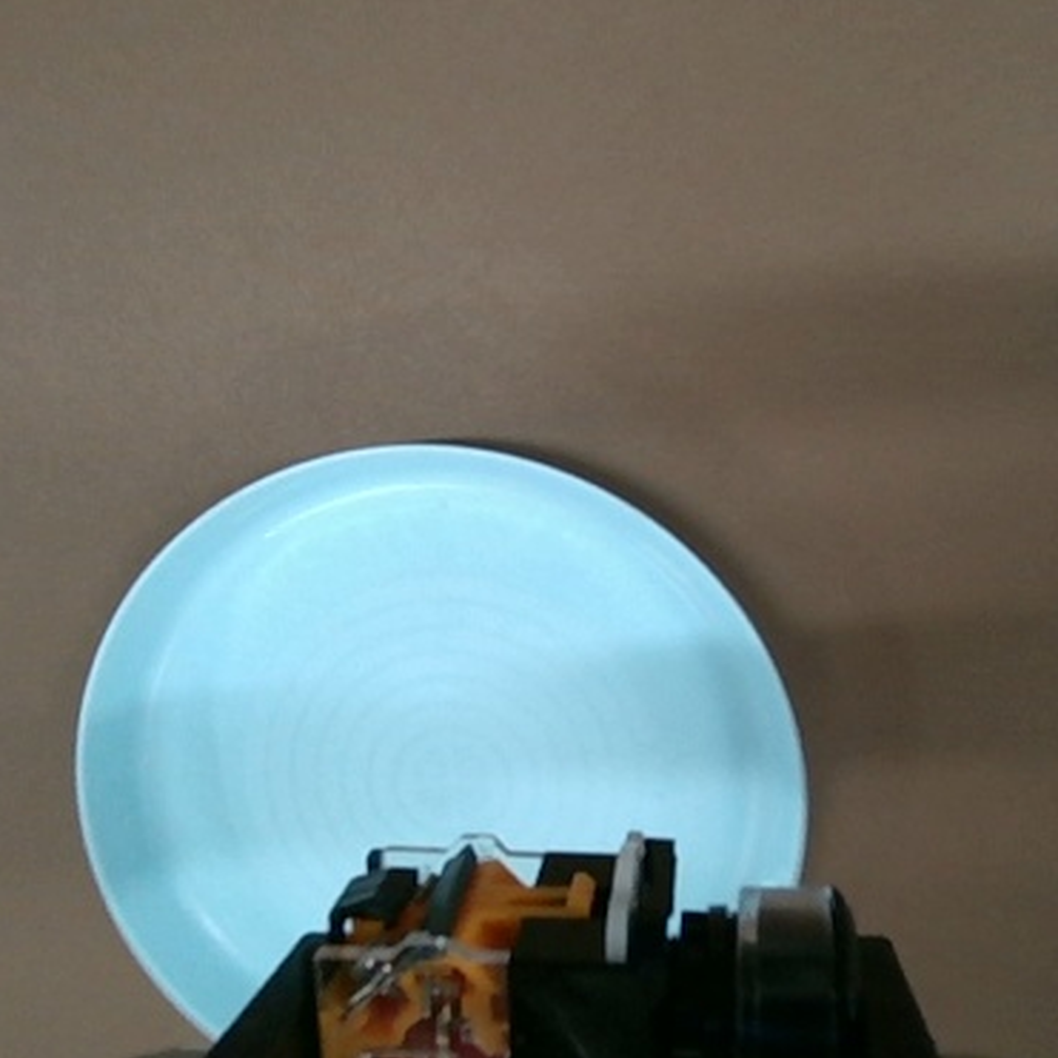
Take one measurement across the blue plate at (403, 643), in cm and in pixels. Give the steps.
Real size ≈ 17.1 cm
Opposite edges: (79, 794), (748, 624)
Size in pixels = √((748 - 79)² + (794 - 624)²) = 690 px
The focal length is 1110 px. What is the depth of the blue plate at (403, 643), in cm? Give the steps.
Depth = focal length × real size / size in pixels = 1110 × 17.1 / 690 = 27.5 cm
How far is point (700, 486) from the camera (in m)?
0.270
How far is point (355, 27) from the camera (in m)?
0.247
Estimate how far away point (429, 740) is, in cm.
27.9
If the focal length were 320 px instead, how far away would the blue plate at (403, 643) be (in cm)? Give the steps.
Depth = focal length × real size / size in pixels = 320 × 17.1 / 690 = 7.9 cm
